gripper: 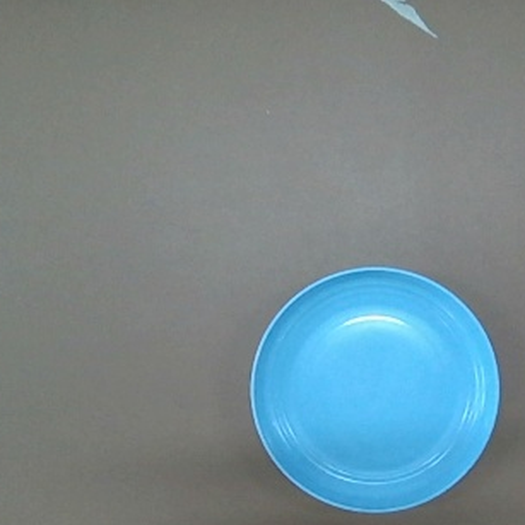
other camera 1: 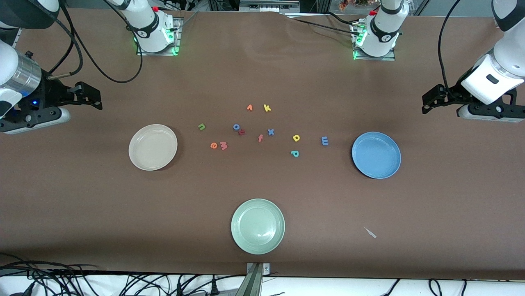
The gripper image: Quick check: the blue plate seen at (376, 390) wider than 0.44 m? No
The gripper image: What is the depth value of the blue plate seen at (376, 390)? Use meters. 0.551 m
